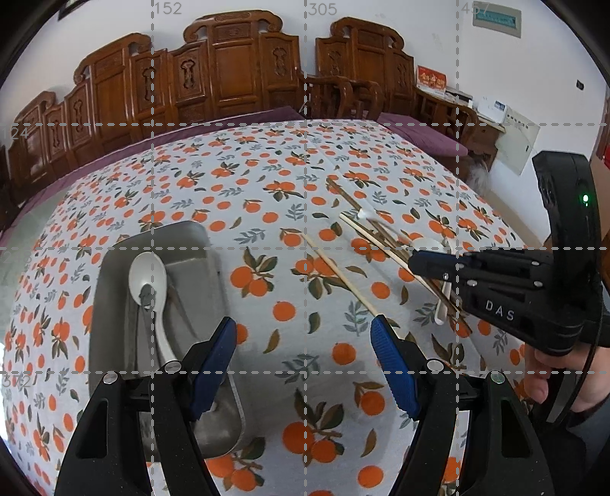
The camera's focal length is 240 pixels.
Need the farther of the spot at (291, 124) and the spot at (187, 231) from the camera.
the spot at (291, 124)
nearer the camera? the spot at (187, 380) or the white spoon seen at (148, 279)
the spot at (187, 380)
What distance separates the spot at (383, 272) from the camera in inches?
9.8 in
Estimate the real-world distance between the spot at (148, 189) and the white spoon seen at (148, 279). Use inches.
9.7 in
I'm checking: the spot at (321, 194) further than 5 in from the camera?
yes
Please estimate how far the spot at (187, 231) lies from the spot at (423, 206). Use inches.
13.5 in
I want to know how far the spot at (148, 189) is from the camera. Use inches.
13.9 in
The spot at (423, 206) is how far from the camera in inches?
13.4 in
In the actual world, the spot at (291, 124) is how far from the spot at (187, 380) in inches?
25.9 in
